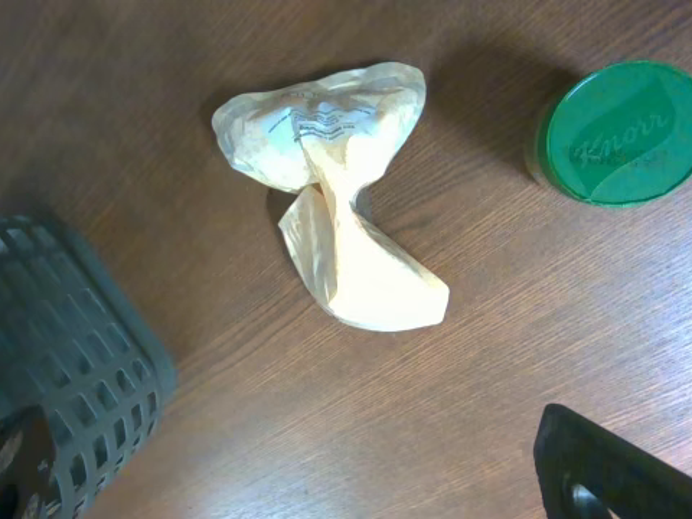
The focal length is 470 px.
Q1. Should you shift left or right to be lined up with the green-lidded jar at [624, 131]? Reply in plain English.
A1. Right, no doubt.

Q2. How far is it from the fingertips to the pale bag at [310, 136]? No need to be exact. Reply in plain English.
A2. 204mm away.

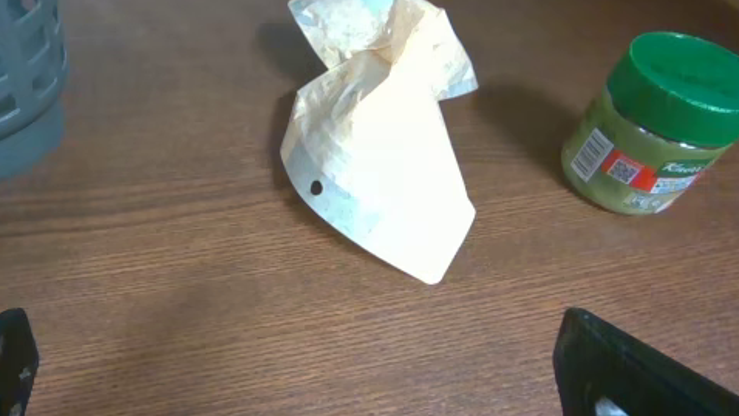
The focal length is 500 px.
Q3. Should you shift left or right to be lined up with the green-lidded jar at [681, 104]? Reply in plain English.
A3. Right, no doubt.

